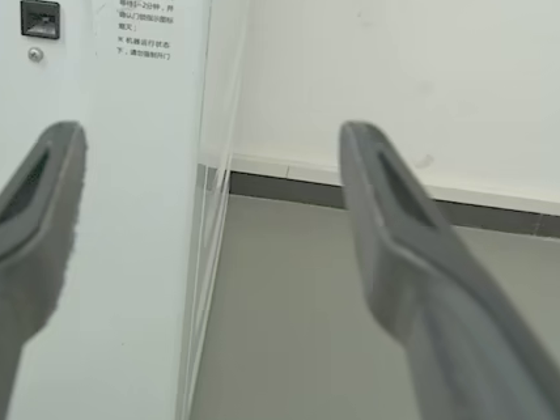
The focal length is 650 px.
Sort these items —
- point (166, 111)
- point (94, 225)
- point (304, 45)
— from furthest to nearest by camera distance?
point (304, 45) → point (94, 225) → point (166, 111)

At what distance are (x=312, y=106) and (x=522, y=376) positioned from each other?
37.82 inches

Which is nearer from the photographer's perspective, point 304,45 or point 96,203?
point 96,203

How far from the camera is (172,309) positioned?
17.34 inches

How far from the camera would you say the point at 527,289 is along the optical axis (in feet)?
3.27

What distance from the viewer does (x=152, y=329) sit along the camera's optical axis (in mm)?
451

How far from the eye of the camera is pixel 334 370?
2.712ft

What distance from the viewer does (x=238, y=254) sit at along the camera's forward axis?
3.228ft

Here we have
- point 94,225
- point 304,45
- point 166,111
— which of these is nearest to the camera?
point 166,111

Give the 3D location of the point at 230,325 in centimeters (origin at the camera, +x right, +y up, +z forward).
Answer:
(-6.5, -14.5, 86.7)

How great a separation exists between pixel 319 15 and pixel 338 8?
0.03 meters

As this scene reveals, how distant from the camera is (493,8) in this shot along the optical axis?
0.93 m

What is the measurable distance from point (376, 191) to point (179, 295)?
34.8cm

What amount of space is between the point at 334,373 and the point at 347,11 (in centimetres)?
49.7

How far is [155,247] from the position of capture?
412mm

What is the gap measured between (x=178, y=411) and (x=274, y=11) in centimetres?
62.1

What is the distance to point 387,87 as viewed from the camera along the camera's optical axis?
99.2 cm

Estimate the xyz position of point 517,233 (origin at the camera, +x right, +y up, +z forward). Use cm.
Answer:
(38.2, -3.2, 111.6)

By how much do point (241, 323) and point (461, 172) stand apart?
0.44 m

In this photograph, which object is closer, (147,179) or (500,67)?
(147,179)

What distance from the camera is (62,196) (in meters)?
0.09

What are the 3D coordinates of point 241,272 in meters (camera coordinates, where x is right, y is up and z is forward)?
(-0.057, -0.087, 0.953)

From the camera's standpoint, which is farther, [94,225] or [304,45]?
[304,45]
